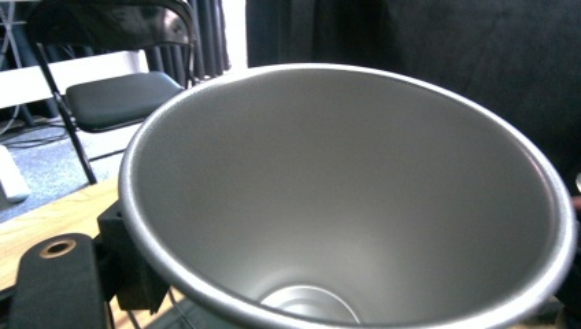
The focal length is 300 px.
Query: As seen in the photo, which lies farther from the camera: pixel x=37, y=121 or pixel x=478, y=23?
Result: pixel x=37, y=121
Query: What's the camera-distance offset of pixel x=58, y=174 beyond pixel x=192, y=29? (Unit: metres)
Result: 0.39
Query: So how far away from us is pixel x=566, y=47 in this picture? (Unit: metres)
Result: 0.75
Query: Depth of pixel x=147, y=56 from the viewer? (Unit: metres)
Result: 1.92
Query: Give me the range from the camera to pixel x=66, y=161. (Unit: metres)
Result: 1.45
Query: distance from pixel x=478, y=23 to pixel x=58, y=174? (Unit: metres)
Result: 1.77
